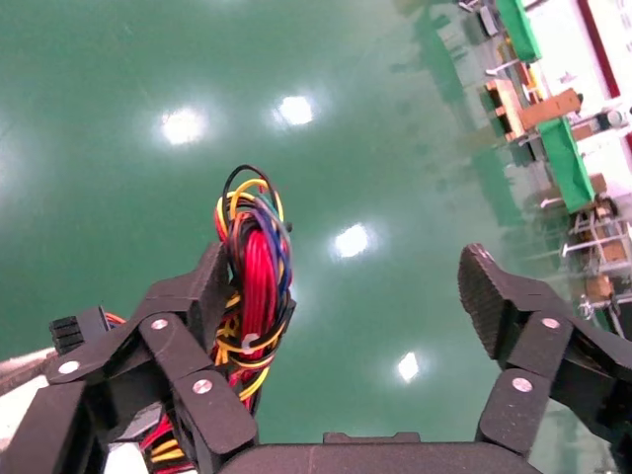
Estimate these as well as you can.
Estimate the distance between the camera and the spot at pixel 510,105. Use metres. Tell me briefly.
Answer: I'd estimate 5.21 m.
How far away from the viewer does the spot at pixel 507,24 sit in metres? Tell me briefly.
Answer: It's 4.88 m away.
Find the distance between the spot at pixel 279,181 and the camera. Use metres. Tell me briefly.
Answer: Approximately 1.87 m.
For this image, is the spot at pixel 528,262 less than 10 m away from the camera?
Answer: yes
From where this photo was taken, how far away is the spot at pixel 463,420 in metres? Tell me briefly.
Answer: It's roughly 2.63 m from the lens.
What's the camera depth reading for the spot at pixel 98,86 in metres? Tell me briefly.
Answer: About 1.32 m from the camera.
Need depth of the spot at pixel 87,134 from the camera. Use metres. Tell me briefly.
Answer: Estimated at 1.25 m.
